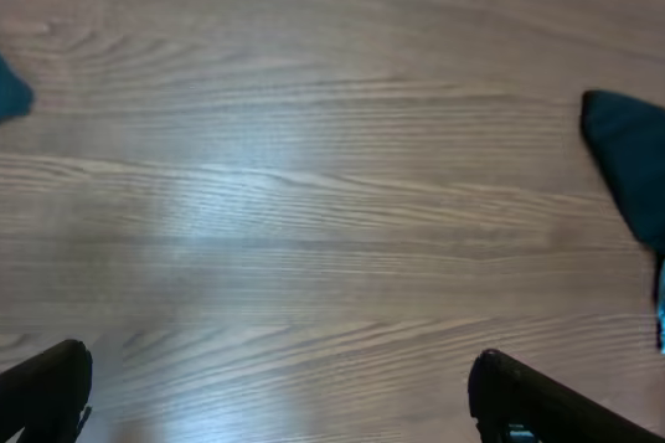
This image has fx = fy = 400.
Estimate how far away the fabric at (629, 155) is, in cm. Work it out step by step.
True span ≈ 18.0 cm
Endpoints: (629, 97), (629, 227)
Span in the image = 227 − 97 = 130 px
Depth = focal length × true span ÷ span in the image = 400 × 18.0 ÷ 130 = 55.4 cm
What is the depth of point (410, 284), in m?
0.469
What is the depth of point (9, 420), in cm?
6.8
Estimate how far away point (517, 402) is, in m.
0.077
